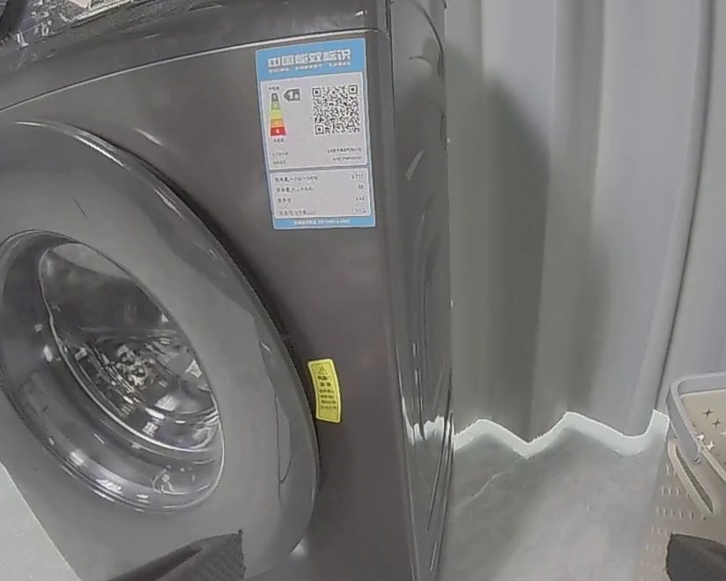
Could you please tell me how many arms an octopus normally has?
An octopus normally has eight arms.
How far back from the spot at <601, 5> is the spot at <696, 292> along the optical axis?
~11.0 centimeters
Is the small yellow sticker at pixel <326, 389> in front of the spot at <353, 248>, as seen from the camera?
nope
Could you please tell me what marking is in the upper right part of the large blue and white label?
There is a black and white QR code.
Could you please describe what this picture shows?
A dark grey front-loading washing machine with labels on its front stands beside a pale curtain, with part of a light-coloured basket at the right edge and dark gripper tips at the bottom.
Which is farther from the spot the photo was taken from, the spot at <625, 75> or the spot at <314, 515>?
the spot at <625, 75>
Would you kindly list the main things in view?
Washing machine, labels, curtain, basket, gripper tips
